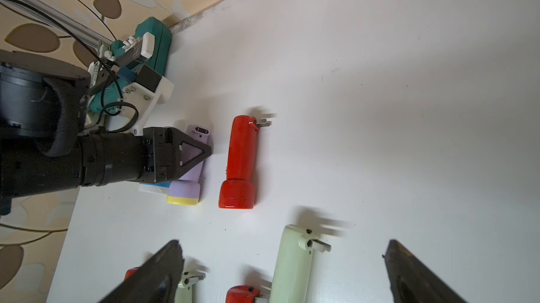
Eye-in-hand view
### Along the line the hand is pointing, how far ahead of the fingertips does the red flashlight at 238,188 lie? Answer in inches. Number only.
5.5

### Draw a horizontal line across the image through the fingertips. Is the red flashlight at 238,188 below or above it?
above

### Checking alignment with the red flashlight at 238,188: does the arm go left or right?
left

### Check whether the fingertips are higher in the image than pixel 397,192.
no

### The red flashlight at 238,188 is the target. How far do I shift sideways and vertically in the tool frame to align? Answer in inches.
left: 2.3; down: 3.0

